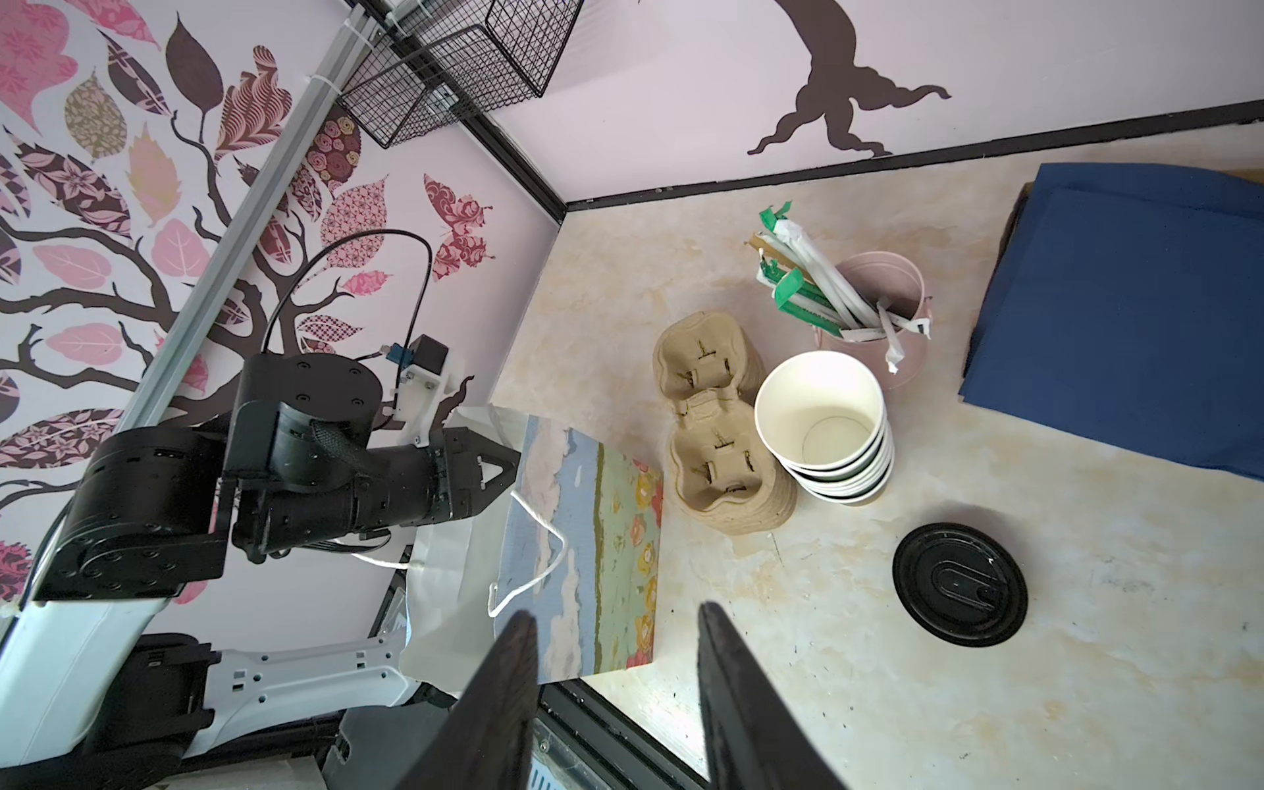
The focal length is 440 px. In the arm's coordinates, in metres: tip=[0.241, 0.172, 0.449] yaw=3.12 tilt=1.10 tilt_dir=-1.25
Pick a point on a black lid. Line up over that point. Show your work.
Black lid: pixel (958, 577)
Spot straight below the gripper: (875, 658)
Offset right in the image ~ 0.082 m
Offset up in the image ~ 0.057 m
Image right, in the arm's axes = (cos(yaw), sin(yaw)) = (cos(3.12), sin(3.12)) = (-1.000, 0.022)
Image up, in the arm's axes = (-sin(yaw), cos(yaw)) = (-0.022, -1.000)
Move = offset right * image right + offset up * image up = 0.082 * (-1.000, 0.022) + 0.057 * (-0.022, -1.000) = (-0.083, -0.055) m
New position = tip + move = (0.241, 0.172) + (-0.083, -0.055) = (0.158, 0.117) m
Distance to move = sqrt((-0.083)**2 + (-0.055)**2) = 0.100 m
Lined up before the move (within 0.02 m)? 0.100 >= 0.02, so no
